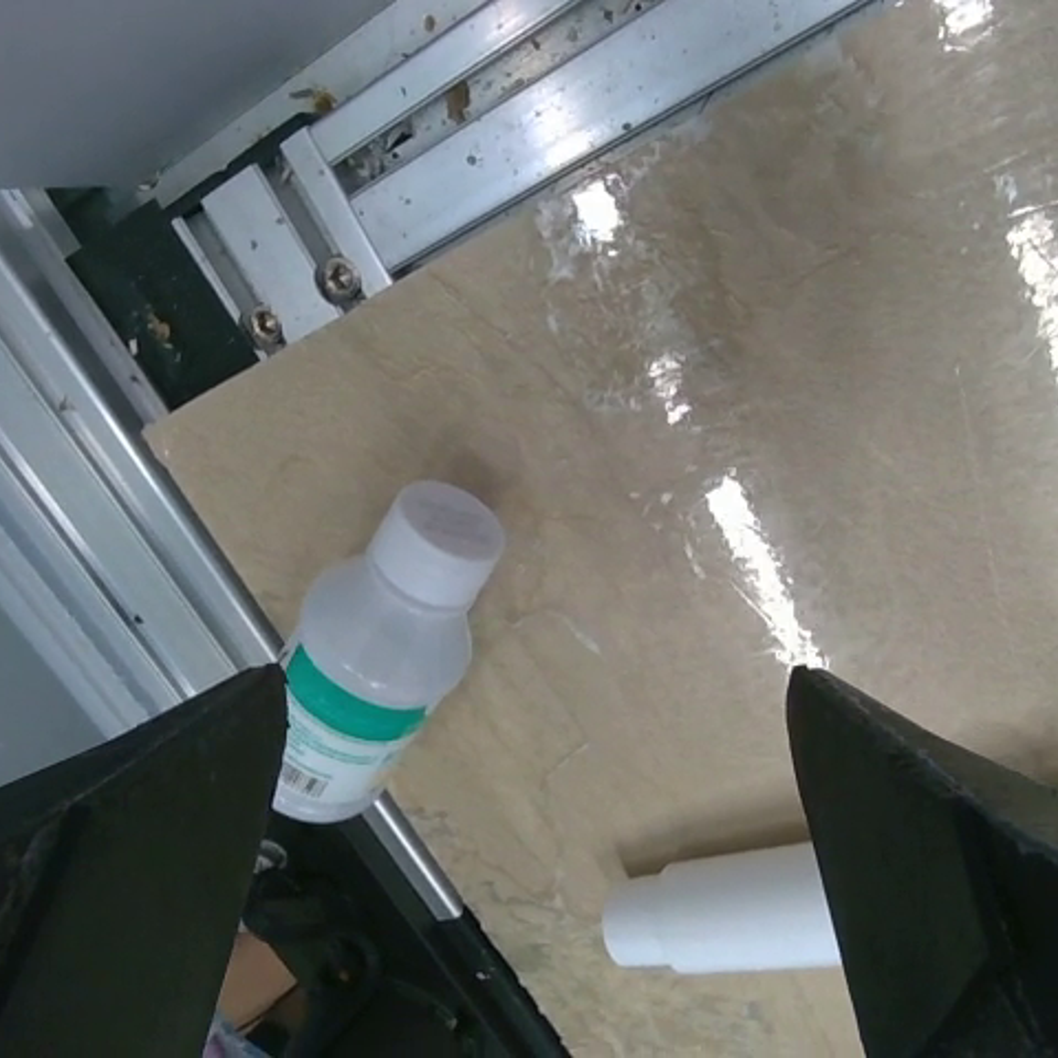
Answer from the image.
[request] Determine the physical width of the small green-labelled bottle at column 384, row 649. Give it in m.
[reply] 0.042 metres.
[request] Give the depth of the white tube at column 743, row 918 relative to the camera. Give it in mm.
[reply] 234 millimetres.
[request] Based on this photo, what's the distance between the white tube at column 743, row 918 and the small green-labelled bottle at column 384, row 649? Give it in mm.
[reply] 123 millimetres.
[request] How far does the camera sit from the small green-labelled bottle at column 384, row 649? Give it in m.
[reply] 0.208 metres.
